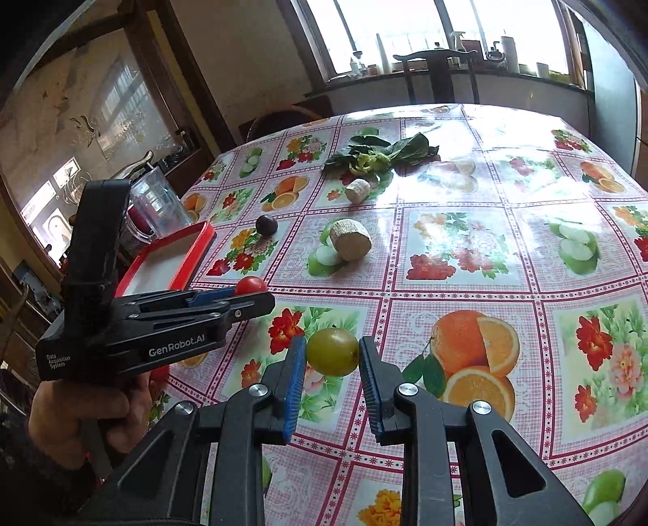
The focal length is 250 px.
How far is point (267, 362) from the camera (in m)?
0.185
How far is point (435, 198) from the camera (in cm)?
25.5
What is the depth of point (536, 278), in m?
0.151
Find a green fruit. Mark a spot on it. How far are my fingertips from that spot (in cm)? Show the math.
Where the fingertips would meet: pixel (331, 347), depth ≈ 12.9 cm
Green fruit: pixel (331, 349), depth ≈ 11.7 cm
Ahead = object depth - fingertip depth = 11.7 - 12.9 = -1.2 cm
Right of the fingertips ≈ 0.0 cm
Down from the fingertips ≈ -0.2 cm
Distance = √(ahead² + right² + down²) = √((-1.2)² + 0.0² + (-0.2)²) = 1.2 cm
